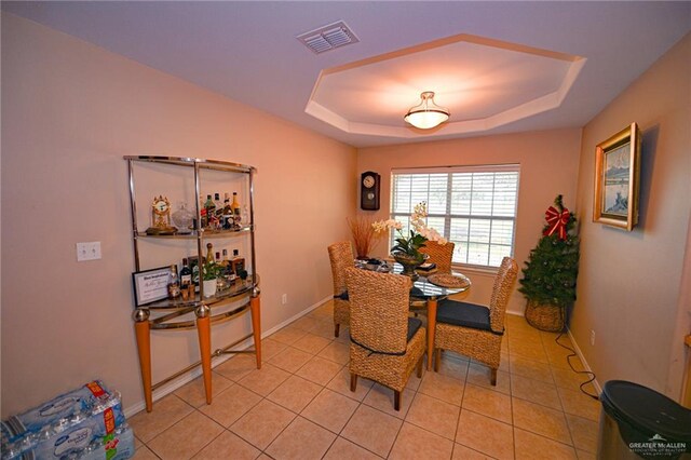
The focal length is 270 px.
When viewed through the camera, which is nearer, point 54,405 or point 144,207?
point 54,405

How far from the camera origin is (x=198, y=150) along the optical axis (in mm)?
2268

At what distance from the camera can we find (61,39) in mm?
1536

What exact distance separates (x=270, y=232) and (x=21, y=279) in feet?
5.86

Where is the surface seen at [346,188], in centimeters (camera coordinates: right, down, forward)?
(1, -66, 438)

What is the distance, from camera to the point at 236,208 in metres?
2.42

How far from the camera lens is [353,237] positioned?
4.59m

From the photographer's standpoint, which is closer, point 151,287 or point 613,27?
point 613,27

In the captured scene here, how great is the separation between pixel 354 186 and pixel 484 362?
314cm

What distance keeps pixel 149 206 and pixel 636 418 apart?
2899 millimetres

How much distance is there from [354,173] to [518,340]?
3.19 m

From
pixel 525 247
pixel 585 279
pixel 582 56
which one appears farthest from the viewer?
pixel 525 247

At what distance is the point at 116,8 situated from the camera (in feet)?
4.40

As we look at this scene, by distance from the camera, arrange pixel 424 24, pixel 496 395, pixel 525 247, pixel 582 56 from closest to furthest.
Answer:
pixel 424 24 < pixel 582 56 < pixel 496 395 < pixel 525 247

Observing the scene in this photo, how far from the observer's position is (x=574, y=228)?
3.16 meters

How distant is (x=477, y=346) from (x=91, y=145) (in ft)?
10.1

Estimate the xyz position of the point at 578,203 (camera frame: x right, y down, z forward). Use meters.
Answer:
(2.66, -0.30, 3.14)

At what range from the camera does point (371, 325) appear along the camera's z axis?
6.38 feet

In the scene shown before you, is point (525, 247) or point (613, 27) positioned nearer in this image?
point (613, 27)

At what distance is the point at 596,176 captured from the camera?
7.75 ft

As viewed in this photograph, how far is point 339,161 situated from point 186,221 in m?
2.56

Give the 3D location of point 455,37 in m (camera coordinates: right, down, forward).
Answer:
(0.67, -1.17, 1.67)

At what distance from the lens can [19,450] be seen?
1.29m
